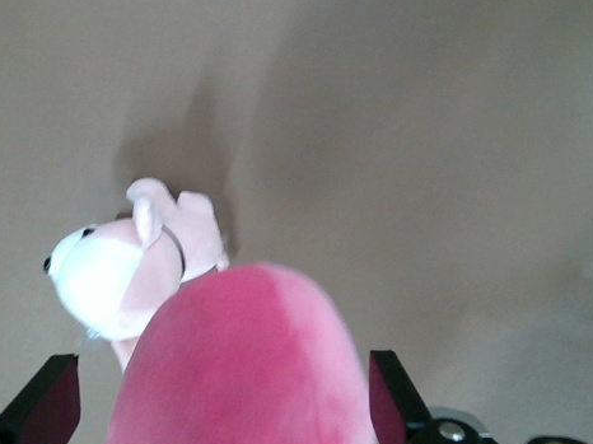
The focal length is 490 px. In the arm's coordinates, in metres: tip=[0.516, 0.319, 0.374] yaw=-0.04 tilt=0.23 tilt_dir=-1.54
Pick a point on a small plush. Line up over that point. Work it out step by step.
Small plush: pixel (113, 272)
Spot straight below the gripper: (235, 113)
Error right in the image: about -0.101 m
Error up in the image: about -0.098 m
Image right, in the arm's axes = (cos(yaw), sin(yaw)) = (cos(-0.04), sin(-0.04)) = (0.999, -0.040)
Image up, in the arm's axes = (-sin(yaw), cos(yaw)) = (0.040, 0.999)
Move = error right * image right + error up * image up = -0.101 * (0.999, -0.040) + (-0.098) * (0.040, 0.999) = (-0.105, -0.094) m
Goal = tip + move = (0.516, 0.319) + (-0.105, -0.094) = (0.411, 0.225) m
Length of the move = sqrt((-0.105)^2 + (-0.094)^2) = 0.141 m
Lined up already (within 0.02 m)? 0.141 >= 0.02, so no
